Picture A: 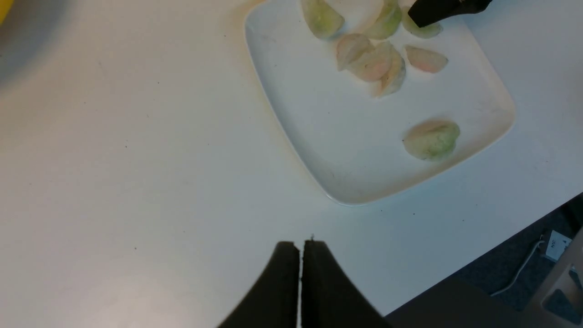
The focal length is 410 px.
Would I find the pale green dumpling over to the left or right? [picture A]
right
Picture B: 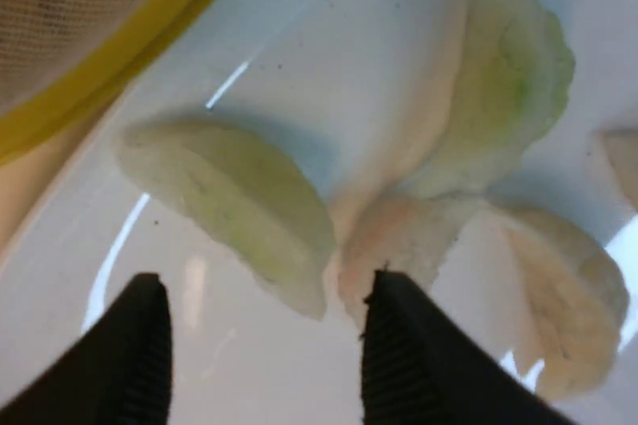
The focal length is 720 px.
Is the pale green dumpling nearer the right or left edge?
left
